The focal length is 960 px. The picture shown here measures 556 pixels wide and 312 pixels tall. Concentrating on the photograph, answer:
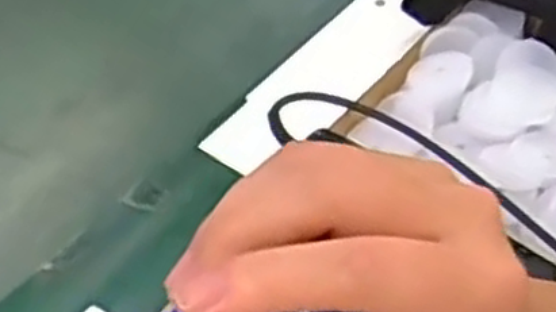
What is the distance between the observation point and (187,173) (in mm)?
739

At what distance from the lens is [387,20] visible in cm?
81.6

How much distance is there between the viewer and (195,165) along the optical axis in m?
0.745

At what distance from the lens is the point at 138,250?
692 millimetres

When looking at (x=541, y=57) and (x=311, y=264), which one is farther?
(x=541, y=57)

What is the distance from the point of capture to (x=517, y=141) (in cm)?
68.7

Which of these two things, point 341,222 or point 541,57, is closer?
point 341,222

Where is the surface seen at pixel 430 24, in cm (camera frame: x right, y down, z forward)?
(12.2, -10.5, 76.0)

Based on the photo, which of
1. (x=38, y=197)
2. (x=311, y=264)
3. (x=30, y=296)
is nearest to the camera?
(x=311, y=264)

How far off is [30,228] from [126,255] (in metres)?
0.076

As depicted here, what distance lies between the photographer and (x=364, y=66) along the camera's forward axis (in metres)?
0.787

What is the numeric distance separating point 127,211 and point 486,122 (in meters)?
0.271

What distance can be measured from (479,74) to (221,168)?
8.29 inches

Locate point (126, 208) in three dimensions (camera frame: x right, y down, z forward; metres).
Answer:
(-0.109, 0.038, 0.719)

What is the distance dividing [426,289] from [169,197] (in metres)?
0.477

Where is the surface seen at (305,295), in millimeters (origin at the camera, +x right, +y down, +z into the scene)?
(7, 37, 256)

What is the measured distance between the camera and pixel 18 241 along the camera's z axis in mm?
704

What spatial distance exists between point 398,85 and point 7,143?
0.306m

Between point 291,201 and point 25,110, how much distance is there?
566 mm

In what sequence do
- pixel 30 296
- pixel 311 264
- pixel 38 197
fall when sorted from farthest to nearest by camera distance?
1. pixel 38 197
2. pixel 30 296
3. pixel 311 264

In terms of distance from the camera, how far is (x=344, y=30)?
2.661 feet

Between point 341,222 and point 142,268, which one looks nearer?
point 341,222

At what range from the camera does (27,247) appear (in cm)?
69.7
